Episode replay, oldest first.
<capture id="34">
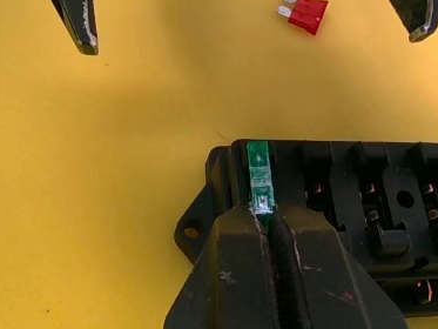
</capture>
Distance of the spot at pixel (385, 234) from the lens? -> 111 millimetres, roughly.
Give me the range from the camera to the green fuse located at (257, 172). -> Maybe 113 millimetres.
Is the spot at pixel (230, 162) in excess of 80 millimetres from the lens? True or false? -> True.
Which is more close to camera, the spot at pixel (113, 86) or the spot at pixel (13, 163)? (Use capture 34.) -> The spot at pixel (13, 163) sits closer.
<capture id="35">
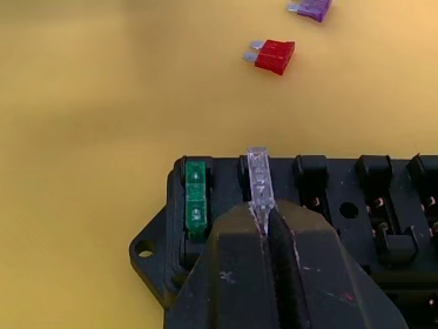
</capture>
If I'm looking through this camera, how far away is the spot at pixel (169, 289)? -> The camera is 121 millimetres from the spot at pixel (169, 289).
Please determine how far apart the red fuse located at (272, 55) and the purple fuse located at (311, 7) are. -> Straight line: 45 millimetres.
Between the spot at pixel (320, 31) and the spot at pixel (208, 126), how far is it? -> Approximately 81 millimetres.
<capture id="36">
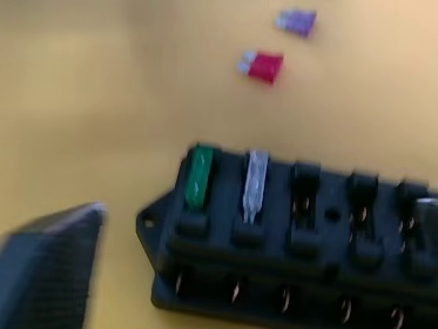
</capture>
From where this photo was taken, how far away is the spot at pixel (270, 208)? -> Roughly 145 millimetres from the viewpoint.
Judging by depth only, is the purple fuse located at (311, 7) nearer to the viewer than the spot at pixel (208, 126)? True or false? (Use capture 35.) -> False.
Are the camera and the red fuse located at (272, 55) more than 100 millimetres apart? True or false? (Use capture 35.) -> True.
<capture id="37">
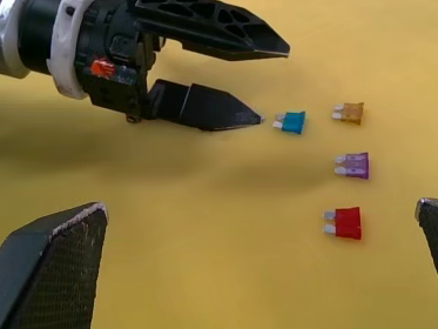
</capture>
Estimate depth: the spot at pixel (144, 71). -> 257 millimetres or so.
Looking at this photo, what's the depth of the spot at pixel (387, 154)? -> Maybe 269 millimetres.
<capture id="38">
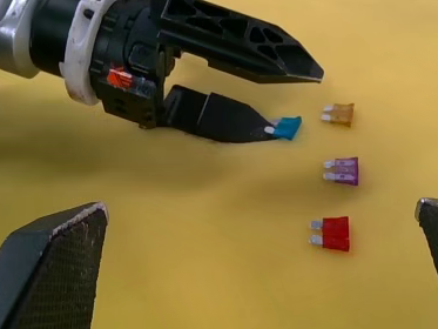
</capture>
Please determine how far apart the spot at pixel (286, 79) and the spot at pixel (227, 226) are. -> Roughly 82 millimetres in a straight line.
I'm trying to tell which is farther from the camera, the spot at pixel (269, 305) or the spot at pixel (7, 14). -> The spot at pixel (7, 14) is the farther one.
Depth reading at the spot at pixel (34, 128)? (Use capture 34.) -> 141 millimetres, roughly.
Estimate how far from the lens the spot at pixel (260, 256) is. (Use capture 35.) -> Close to 71 millimetres.
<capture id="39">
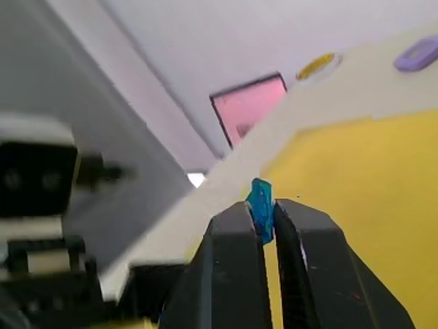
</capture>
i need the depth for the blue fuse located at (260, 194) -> I'd estimate 107 millimetres.
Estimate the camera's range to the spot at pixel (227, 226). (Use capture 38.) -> Somewhere near 234 millimetres.
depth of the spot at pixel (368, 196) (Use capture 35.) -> Looks like 132 millimetres.
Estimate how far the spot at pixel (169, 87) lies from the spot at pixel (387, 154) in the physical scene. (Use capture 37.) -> ~147 millimetres
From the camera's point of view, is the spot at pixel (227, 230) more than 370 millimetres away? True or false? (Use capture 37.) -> False.
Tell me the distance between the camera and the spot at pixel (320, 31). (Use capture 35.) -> About 217 millimetres.
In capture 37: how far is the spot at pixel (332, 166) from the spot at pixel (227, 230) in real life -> That's roughly 76 millimetres.
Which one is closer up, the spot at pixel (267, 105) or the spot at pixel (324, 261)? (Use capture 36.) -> That's the spot at pixel (324, 261).
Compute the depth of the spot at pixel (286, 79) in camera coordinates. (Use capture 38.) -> 242 millimetres.
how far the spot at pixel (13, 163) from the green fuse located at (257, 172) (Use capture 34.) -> Straight line: 73 millimetres.
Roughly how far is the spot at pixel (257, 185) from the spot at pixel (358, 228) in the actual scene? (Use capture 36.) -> 35 millimetres or so.
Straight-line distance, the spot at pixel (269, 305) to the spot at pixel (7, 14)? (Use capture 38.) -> 193 millimetres or so.
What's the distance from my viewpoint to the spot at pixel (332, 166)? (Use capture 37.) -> The camera is 265 millimetres from the spot at pixel (332, 166).
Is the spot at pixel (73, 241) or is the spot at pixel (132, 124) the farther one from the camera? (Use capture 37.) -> That would be the spot at pixel (132, 124).
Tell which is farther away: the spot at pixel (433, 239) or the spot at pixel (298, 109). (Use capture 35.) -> My answer is the spot at pixel (298, 109).
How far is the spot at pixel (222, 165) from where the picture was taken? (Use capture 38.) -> It's about 263 millimetres away.
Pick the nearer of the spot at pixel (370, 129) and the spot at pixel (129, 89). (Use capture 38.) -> The spot at pixel (129, 89) is nearer.
